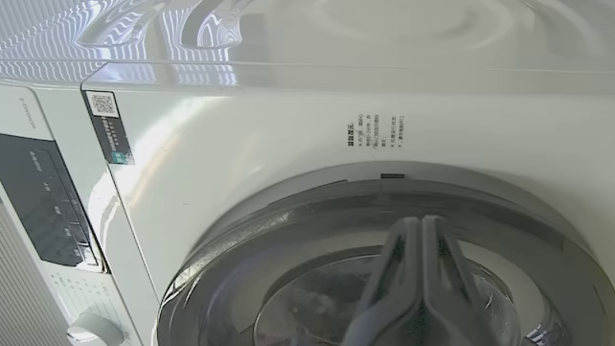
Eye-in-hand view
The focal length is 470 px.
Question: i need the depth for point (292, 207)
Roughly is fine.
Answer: I'd say 14 in.

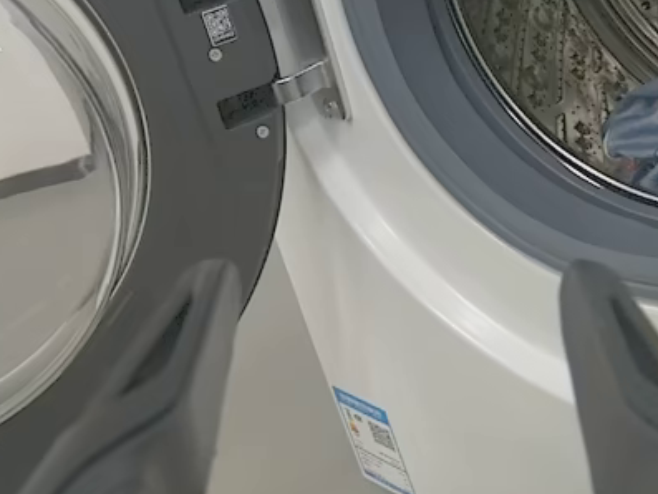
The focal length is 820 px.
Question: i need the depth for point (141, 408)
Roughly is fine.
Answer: I'd say 3 in.

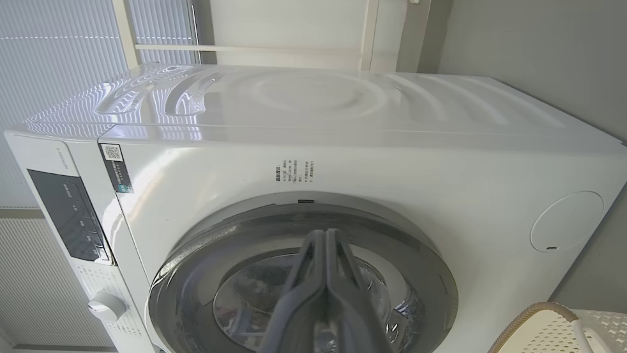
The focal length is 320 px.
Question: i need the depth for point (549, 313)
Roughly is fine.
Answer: I'd say 15 in.

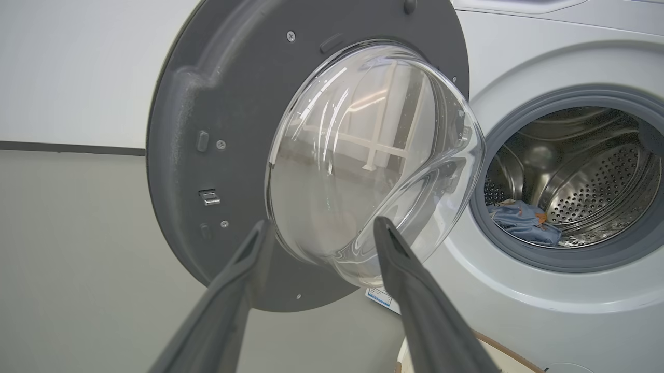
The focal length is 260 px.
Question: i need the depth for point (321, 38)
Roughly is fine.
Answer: I'd say 8 in.

